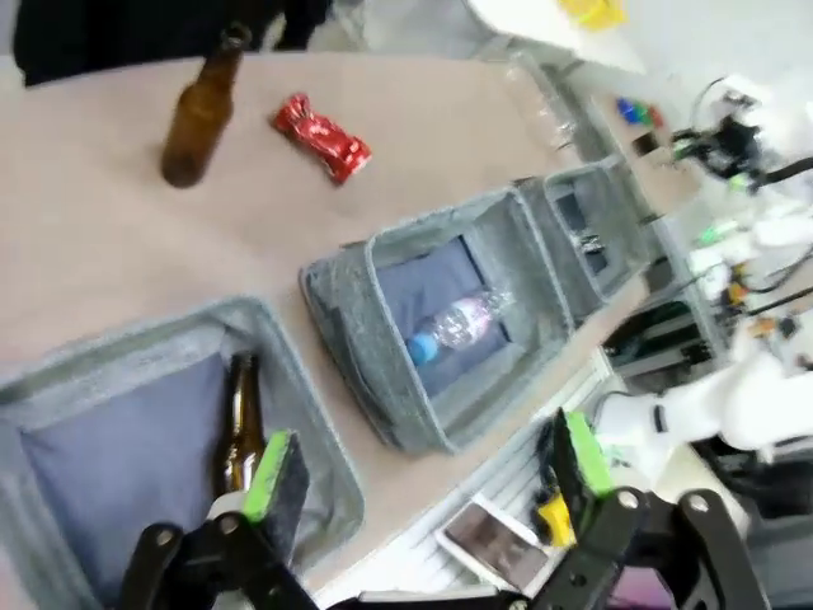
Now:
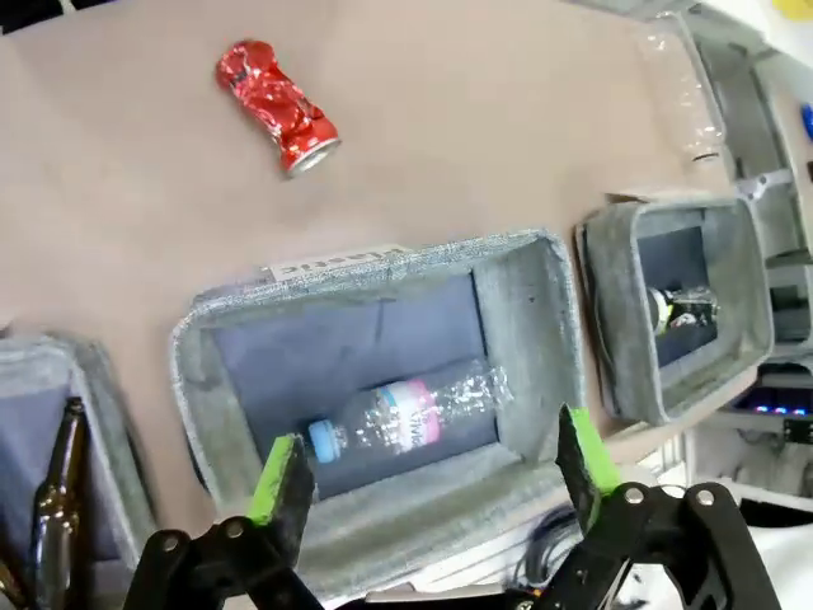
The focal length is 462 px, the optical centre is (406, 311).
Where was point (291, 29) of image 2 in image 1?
[305, 90]
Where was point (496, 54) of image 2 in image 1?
[425, 99]
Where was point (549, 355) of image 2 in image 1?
[525, 271]
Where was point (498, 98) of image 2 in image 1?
[436, 128]
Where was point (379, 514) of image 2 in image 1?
[462, 403]
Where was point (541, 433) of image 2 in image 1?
[534, 329]
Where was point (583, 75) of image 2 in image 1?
[477, 106]
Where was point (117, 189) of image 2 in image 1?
[222, 200]
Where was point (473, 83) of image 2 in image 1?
[419, 120]
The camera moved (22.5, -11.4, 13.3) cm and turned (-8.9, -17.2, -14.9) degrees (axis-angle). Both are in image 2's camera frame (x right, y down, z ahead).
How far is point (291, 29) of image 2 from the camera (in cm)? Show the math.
Same point in image 1: (305, 90)
Lens distortion: too large to triangulate
Depth ≈ 37.2 cm
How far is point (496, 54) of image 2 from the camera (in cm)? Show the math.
Same point in image 1: (425, 99)
Lens distortion: too large to triangulate
Depth ≈ 45.0 cm
